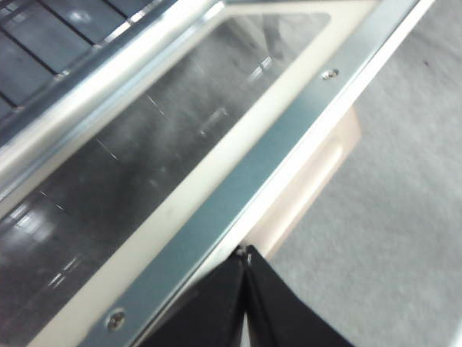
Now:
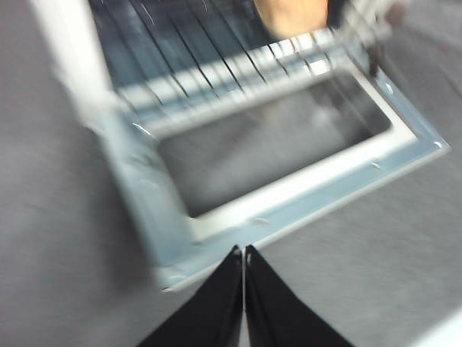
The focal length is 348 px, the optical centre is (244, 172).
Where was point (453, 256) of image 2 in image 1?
[453, 249]
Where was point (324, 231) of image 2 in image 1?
[298, 286]
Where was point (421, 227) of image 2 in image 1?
[409, 226]
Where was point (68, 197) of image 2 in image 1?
out of view
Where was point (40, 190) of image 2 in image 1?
out of view
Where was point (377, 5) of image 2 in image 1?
out of view
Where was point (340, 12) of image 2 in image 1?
out of view
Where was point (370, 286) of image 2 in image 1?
[374, 334]
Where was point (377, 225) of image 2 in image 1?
[358, 247]
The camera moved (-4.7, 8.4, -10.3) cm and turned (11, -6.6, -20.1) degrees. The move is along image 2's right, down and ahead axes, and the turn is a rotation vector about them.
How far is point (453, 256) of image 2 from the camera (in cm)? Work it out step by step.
In image 1: (453, 249)
Lens distortion: small
With the camera's turn undone = (453, 249) rotated by (-11, 6.6, 20.1) degrees = (473, 421)
Parallax in y = 421 - 256 = 165 px
Pixels from centre = 421 - 172 = 249 px
Depth = (focal length · move down - pixels from centre · move ahead) / parallax = (348 · 8.4 - 249 · (-10.3)) / 165 = (2923.2 - (-2564.7)) / 165 = 5487.9 / 165 = 33.3 cm
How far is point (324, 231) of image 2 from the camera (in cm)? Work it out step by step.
In image 1: (298, 286)
Lens distortion: small
With the camera's turn undone = (298, 286) rotated by (-11, 6.6, 20.1) degrees = (286, 389)
Parallax in y = 389 - 231 = 158 px
Pixels from centre = 389 - 172 = 217 px
Depth = (focal length · move down - pixels from centre · move ahead) / parallax = (348 · 8.4 - 217 · (-10.3)) / 158 = (2923.2 - (-2235.1)) / 158 = 5158.3 / 158 = 32.6 cm
